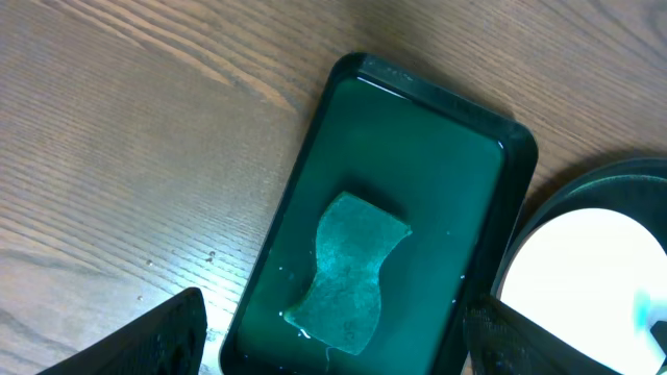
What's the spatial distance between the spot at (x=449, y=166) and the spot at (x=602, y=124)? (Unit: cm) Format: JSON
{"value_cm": 17.2}

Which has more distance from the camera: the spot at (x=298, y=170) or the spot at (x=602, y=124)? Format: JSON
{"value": "spot at (x=602, y=124)"}

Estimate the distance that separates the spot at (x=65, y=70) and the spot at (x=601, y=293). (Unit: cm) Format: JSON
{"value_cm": 51.8}

